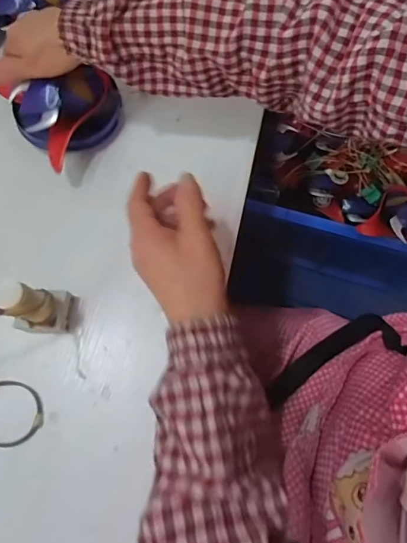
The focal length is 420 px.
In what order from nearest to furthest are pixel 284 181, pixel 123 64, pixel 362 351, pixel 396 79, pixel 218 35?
pixel 396 79 < pixel 218 35 < pixel 123 64 < pixel 362 351 < pixel 284 181

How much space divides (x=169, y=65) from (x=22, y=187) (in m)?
0.202

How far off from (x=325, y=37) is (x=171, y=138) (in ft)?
0.715

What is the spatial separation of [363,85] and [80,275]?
30.4cm

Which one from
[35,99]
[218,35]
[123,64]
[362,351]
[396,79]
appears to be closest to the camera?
[396,79]

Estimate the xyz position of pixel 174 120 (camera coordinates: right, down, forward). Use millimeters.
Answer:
(-33, -175, 457)

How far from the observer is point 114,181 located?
1.456ft

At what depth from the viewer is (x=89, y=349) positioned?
40.4 cm

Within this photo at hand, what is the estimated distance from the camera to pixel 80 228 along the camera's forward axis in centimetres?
43.3

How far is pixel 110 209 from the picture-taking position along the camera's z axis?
0.442m

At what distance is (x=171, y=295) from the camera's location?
0.978 feet

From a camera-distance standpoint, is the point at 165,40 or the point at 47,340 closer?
the point at 165,40

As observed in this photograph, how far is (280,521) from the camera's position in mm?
267

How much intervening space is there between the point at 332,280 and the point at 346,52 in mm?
552

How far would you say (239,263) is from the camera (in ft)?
2.568

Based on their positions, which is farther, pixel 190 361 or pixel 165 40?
pixel 165 40

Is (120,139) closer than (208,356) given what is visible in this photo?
No

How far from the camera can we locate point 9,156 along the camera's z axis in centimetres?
43.9

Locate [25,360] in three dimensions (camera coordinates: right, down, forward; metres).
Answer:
(-0.154, 0.070, 0.398)

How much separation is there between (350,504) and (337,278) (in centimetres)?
44.9

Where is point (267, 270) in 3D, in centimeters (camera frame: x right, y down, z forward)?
(11.8, -1.2, 78.2)

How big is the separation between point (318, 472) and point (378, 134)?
328 millimetres

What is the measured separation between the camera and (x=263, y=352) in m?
0.542
